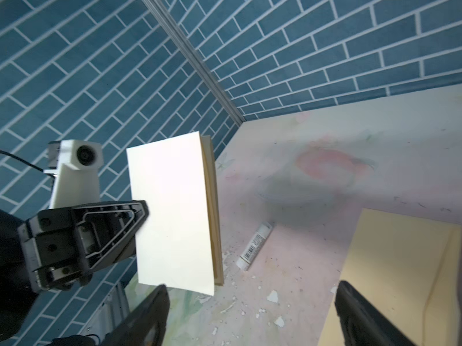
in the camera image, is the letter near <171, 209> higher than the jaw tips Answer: Yes
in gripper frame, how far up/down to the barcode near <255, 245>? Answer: Down by 19.1 cm
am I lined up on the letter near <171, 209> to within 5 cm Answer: No
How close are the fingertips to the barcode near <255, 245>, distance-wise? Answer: 29.8 cm
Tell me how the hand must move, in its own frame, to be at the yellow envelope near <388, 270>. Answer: Right by 18.4 cm, then down by 12.5 cm, then forward by 11.6 cm
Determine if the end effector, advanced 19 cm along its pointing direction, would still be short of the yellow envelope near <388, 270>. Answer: No
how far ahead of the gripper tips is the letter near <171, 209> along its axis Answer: 9.1 cm
